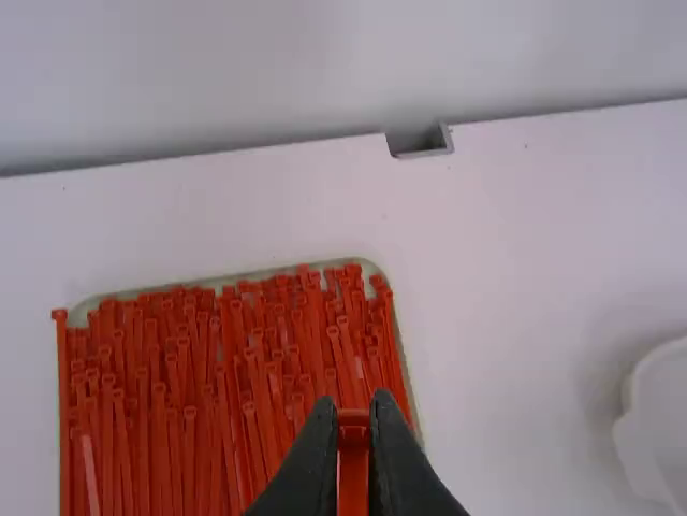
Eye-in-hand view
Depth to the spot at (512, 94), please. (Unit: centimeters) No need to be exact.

43 centimeters or so.

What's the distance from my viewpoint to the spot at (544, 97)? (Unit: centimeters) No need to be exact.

It's 45 centimeters away.

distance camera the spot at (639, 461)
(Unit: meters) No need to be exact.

That's 0.31 meters.

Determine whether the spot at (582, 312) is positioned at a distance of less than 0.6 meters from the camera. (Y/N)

Y

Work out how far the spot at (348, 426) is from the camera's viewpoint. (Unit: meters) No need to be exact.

Approximately 0.08 meters.

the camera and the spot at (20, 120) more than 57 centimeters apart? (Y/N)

N

